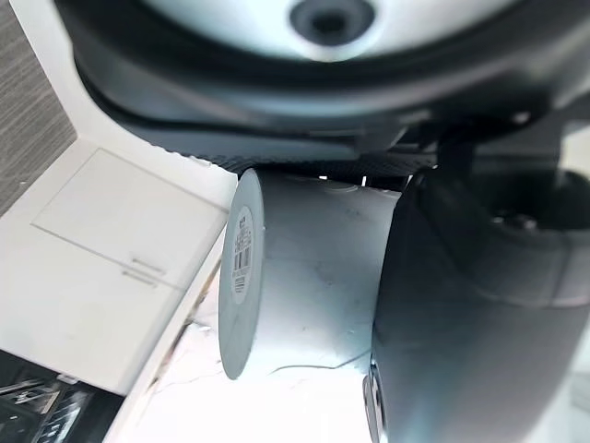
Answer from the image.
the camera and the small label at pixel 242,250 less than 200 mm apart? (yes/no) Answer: yes
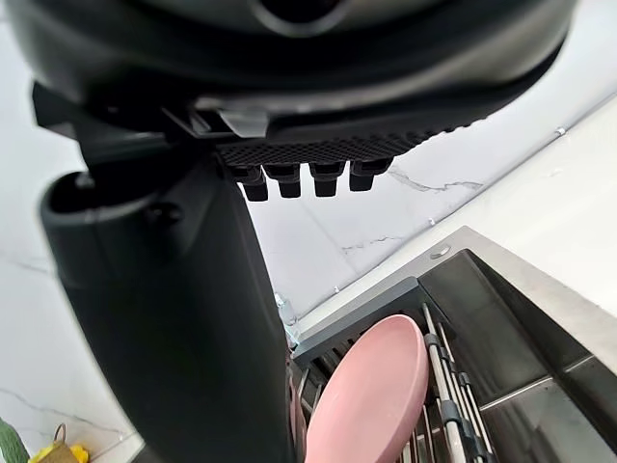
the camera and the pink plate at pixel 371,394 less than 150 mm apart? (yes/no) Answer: no
